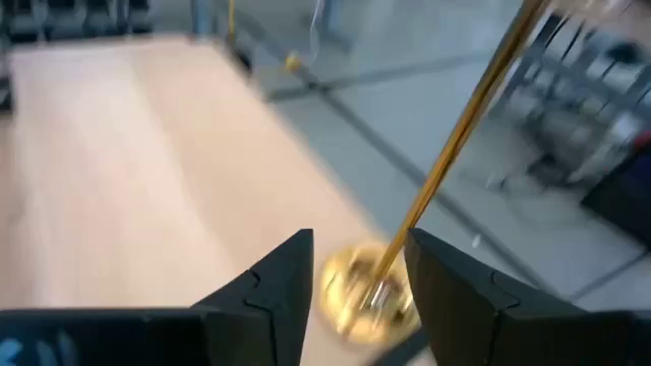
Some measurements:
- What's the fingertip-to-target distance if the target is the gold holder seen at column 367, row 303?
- I'd put it at 10.0 cm.
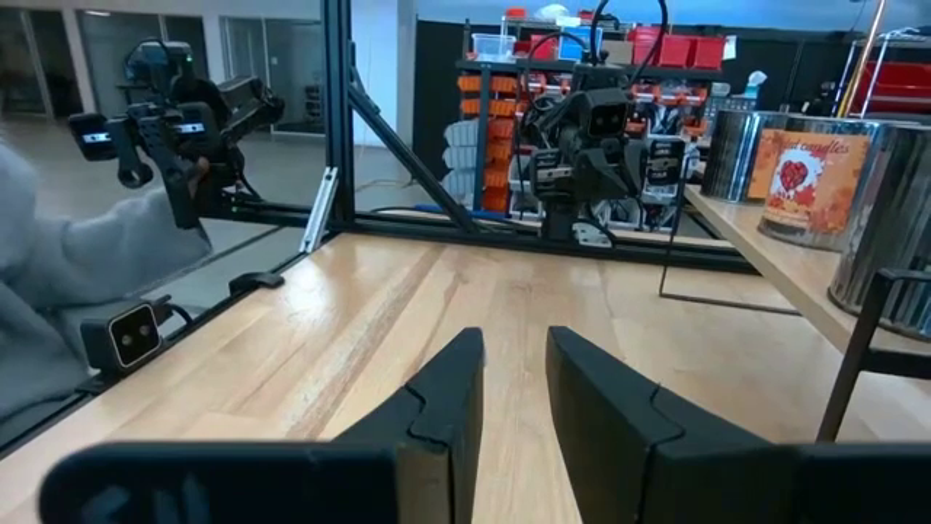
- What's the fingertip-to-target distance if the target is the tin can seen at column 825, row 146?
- I'd put it at 32.7 cm.
